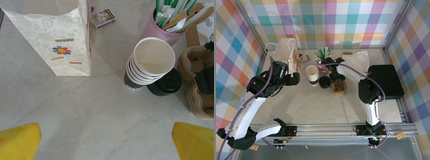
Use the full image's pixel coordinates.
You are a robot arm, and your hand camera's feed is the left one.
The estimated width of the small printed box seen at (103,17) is nine centimetres.
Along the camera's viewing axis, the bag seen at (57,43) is twenty-six centimetres out.
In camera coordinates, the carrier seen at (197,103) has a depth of thirty-five centimetres.
